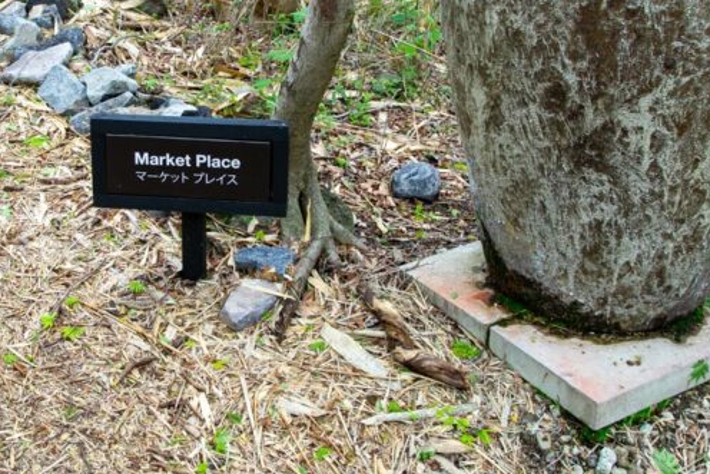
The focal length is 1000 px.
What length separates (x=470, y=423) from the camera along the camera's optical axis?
240 cm

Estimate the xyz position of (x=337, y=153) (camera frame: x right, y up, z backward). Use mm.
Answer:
(-63, 284, -3428)

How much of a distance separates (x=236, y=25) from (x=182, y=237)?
1611 millimetres

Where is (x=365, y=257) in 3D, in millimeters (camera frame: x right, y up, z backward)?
(26, -56, -2902)

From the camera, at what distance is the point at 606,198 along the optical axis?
7.57 ft

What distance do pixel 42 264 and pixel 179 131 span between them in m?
0.60

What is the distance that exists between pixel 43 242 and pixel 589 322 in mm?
1459

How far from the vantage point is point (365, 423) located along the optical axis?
2.36 m

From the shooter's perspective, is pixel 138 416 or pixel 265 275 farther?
pixel 265 275

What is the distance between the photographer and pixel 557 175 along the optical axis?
2312mm

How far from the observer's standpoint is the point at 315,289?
2708 millimetres

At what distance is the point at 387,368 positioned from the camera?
251 centimetres

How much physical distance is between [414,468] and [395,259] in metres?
0.77

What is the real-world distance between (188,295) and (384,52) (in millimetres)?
1844

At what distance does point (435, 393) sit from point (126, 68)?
1760mm

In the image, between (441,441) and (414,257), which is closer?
(441,441)

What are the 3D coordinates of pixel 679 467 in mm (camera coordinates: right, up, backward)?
(707, -505, -2398)

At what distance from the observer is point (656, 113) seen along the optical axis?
2145 millimetres

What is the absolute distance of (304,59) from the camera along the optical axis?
2666mm

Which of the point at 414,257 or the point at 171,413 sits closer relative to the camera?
the point at 171,413

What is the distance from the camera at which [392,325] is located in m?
2.58
